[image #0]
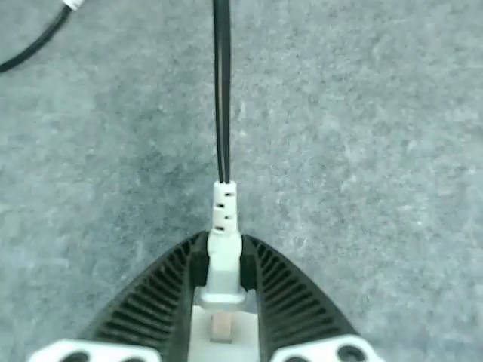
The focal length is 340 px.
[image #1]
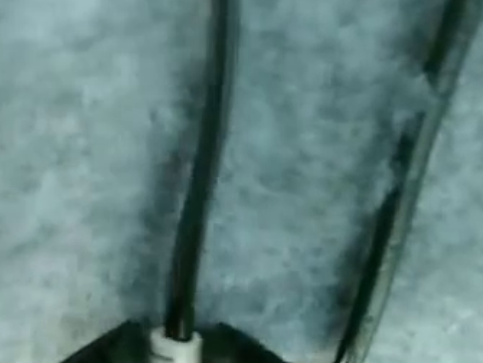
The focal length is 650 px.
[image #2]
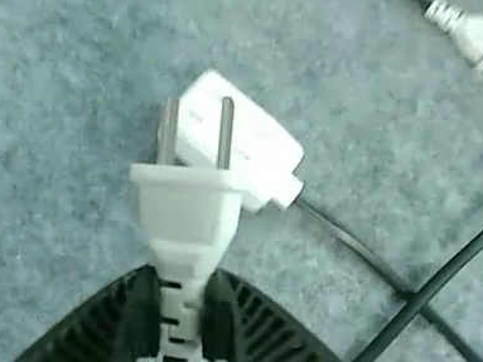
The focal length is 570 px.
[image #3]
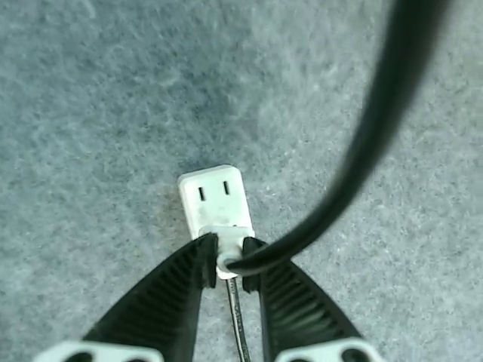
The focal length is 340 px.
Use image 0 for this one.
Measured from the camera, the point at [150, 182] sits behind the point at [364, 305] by 0.029 m.
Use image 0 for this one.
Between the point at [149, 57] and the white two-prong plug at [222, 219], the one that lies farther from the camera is the point at [149, 57].
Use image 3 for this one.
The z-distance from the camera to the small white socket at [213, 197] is 0.160 m.
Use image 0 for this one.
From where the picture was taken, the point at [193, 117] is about 0.185 m away.
